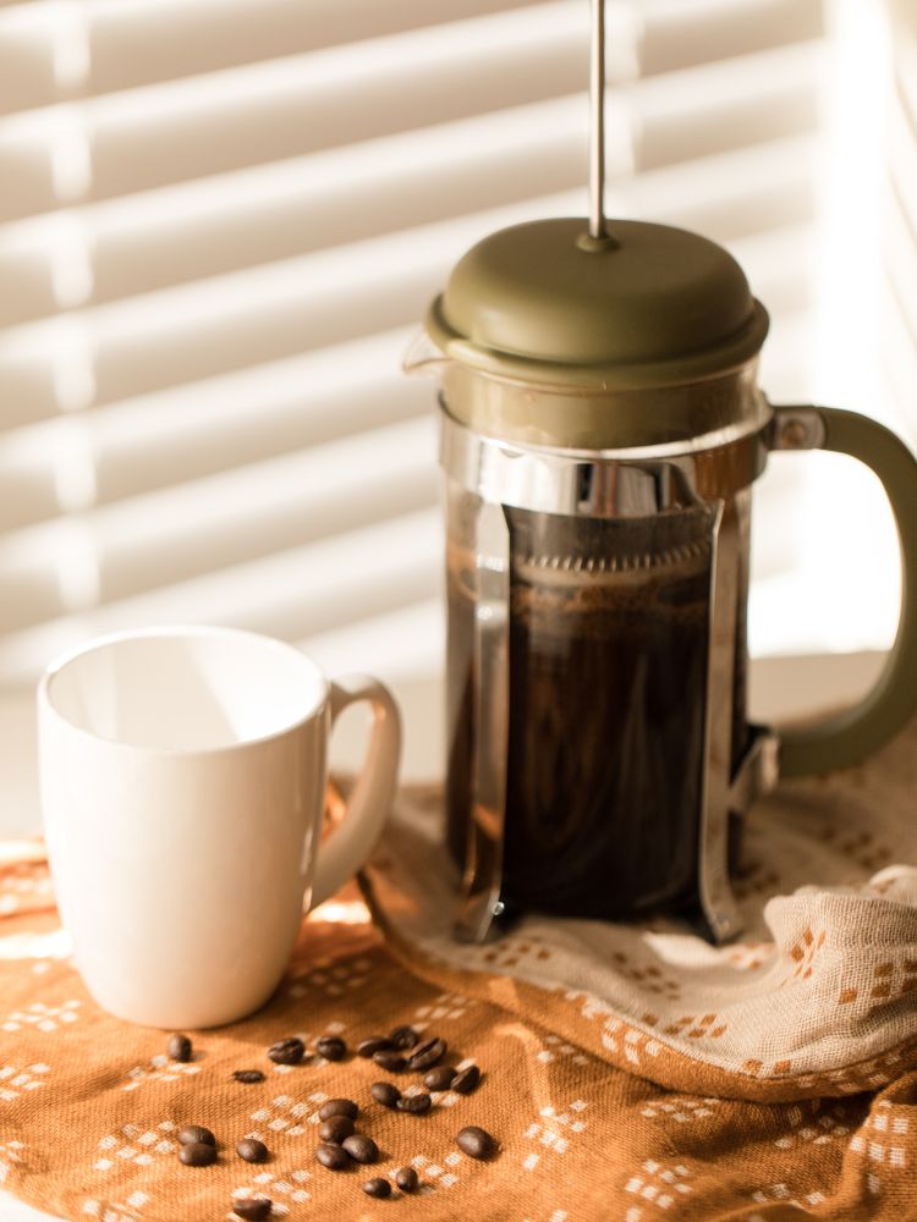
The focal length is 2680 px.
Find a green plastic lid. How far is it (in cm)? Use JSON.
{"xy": [598, 306], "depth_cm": 76.7}
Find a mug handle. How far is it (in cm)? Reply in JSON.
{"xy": [366, 787], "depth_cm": 84.3}
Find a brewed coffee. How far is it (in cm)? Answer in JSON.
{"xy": [594, 710], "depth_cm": 81.4}
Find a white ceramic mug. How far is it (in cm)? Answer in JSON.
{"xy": [199, 814], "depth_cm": 76.1}
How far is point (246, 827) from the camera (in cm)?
76.9
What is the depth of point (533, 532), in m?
0.799
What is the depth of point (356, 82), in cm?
102.9
